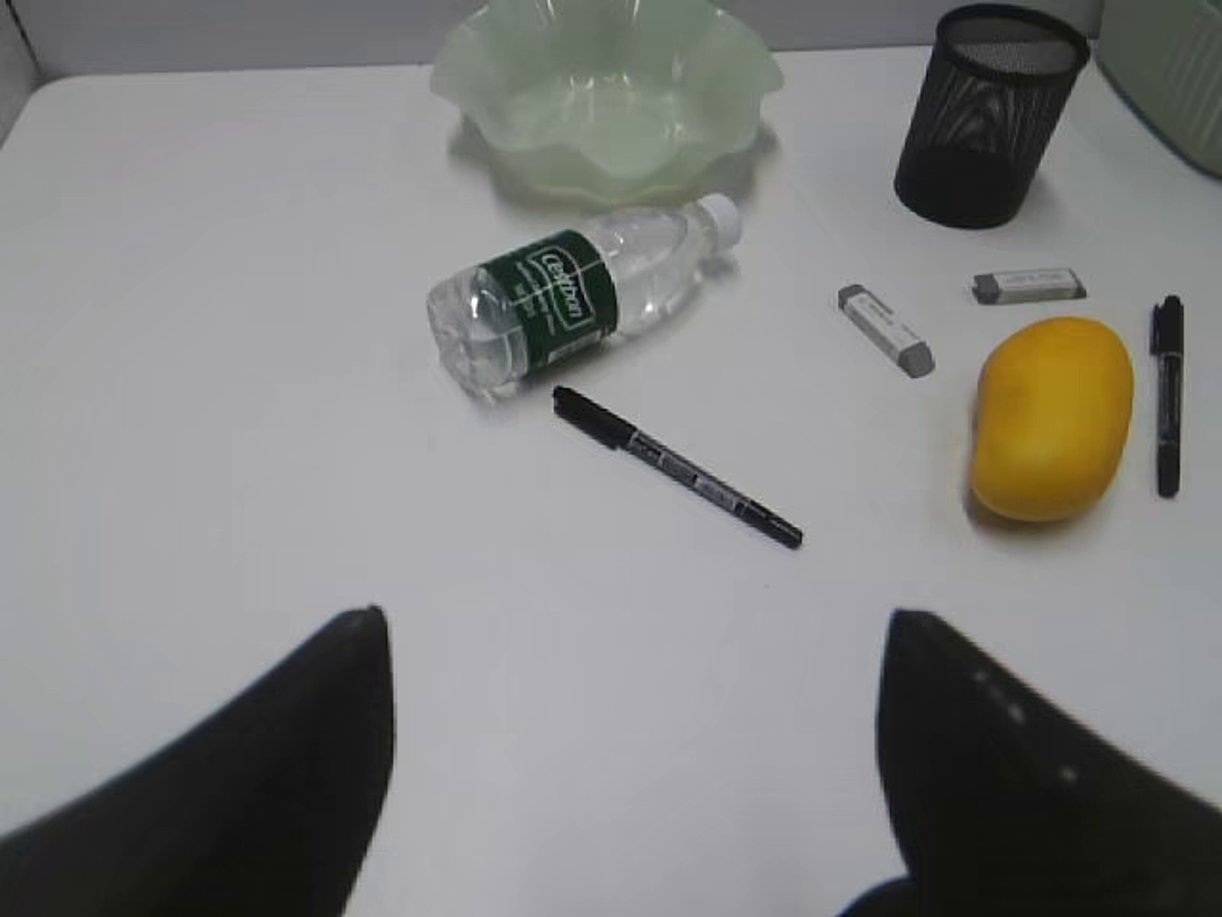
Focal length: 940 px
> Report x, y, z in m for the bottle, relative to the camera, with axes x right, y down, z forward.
(-0.031, -0.059, 0.444)
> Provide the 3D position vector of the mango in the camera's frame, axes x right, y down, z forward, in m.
(0.190, -0.012, 0.405)
